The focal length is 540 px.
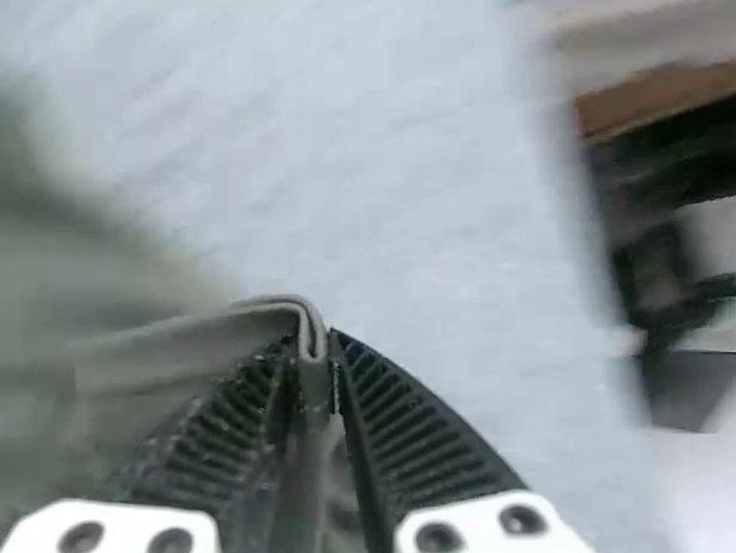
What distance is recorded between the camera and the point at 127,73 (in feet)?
0.894

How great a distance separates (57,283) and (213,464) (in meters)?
0.180

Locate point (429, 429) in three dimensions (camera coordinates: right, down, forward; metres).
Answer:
(0.011, 0.028, 0.102)

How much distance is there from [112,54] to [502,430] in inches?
12.39

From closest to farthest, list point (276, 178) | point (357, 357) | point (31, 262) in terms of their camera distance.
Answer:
point (357, 357) → point (31, 262) → point (276, 178)

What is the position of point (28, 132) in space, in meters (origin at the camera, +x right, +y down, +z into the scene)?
(-0.154, -0.065, 0.245)

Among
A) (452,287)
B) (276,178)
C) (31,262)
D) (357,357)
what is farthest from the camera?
(452,287)

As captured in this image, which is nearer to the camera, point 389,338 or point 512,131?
point 389,338

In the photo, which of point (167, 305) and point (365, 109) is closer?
point (167, 305)

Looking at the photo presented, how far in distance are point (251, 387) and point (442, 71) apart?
1.033 ft

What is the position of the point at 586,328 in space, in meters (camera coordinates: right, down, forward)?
(0.162, 0.039, 0.410)

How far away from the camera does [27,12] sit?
254mm

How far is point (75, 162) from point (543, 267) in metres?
0.302

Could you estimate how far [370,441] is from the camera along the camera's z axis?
100mm

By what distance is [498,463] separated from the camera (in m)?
0.092

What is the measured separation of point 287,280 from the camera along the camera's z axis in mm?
300

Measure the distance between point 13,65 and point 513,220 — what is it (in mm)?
304

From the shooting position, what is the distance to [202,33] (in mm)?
294

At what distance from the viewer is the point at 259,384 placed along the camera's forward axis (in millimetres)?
114

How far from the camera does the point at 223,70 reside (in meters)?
0.298

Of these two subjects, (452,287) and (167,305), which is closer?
(167,305)

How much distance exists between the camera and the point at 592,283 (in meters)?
0.419

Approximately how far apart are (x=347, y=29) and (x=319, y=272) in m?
0.155
